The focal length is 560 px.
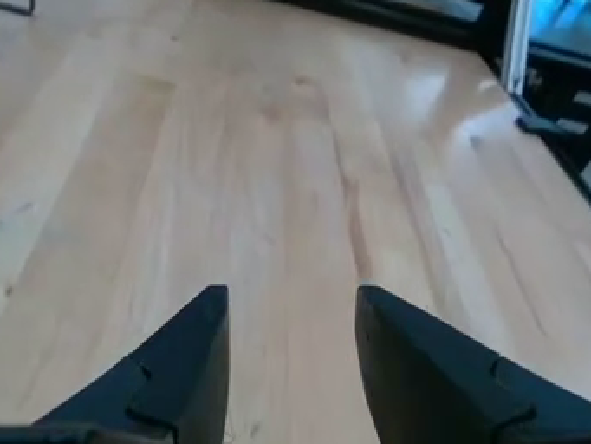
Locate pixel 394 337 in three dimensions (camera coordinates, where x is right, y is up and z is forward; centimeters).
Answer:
(1.5, -1.7, 8.7)

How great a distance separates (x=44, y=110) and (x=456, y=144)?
1.194 ft

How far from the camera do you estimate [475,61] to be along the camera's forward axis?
0.745m

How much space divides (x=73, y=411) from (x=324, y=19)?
710mm

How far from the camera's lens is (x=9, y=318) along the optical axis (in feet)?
0.834

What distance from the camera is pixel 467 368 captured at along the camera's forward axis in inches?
2.93

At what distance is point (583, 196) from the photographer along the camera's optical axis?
0.530 meters

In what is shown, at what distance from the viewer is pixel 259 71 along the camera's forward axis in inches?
21.28

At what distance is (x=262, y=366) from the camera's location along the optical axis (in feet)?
0.919

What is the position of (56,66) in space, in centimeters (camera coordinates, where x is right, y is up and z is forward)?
(-19.6, 12.7, 43.8)

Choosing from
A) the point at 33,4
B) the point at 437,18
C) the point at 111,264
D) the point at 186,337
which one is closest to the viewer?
the point at 186,337

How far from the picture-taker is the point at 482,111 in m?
0.619

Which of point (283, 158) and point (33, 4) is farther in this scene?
point (33, 4)

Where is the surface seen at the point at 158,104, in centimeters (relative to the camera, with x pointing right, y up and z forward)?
(-11.0, 9.4, 43.9)

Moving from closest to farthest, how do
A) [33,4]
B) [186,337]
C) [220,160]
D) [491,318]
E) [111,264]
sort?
1. [186,337]
2. [111,264]
3. [491,318]
4. [220,160]
5. [33,4]

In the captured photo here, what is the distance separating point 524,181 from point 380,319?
46.7 cm

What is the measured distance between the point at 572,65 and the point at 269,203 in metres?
0.598

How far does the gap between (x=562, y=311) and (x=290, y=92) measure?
0.287 m

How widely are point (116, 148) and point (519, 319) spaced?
11.29 inches

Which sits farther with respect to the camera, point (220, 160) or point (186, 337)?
point (220, 160)

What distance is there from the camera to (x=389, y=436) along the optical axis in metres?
0.092

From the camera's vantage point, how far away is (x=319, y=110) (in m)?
0.514

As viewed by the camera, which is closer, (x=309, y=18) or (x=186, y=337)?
(x=186, y=337)
